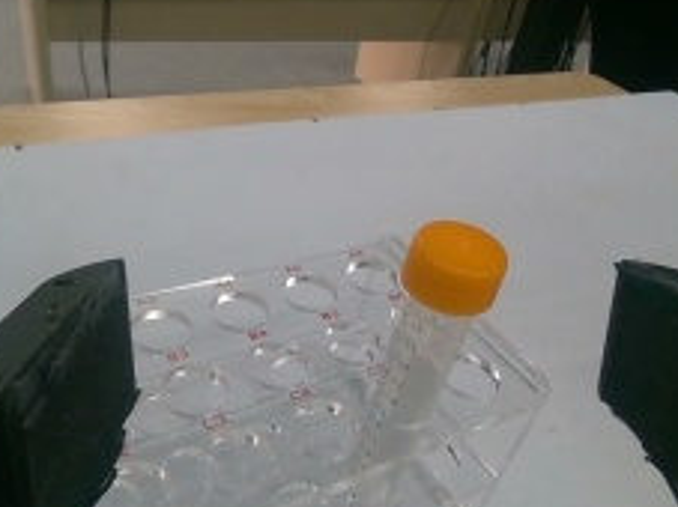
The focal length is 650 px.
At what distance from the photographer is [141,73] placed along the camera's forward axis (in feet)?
7.15

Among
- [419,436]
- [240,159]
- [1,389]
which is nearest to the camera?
[1,389]

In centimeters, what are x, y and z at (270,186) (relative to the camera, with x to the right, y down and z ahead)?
(-4.1, -4.0, 38.8)

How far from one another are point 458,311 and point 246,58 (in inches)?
96.87

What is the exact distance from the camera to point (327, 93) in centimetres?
57.5

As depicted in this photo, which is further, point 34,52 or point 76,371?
point 34,52

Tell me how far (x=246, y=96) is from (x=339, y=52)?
87.27 inches

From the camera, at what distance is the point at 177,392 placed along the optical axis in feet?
0.52

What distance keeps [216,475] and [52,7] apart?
152.8 cm

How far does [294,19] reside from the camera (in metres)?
1.64

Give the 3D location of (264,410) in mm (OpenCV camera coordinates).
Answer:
(-18, 38, 156)

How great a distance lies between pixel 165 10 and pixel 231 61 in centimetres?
91.2

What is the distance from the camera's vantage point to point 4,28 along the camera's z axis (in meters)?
2.41

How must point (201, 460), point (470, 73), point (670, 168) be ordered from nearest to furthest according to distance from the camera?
point (201, 460), point (670, 168), point (470, 73)

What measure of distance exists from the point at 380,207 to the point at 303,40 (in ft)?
4.55

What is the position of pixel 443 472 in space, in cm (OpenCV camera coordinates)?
(3.5, 7.5, 21.9)

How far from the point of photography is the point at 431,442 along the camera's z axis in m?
0.17

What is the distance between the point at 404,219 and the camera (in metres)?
0.38

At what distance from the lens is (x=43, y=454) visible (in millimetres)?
65

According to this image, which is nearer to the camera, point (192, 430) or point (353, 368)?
point (192, 430)

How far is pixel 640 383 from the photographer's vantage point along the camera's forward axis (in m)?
0.10

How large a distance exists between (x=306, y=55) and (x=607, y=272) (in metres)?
2.35

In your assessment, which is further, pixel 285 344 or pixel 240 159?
pixel 240 159
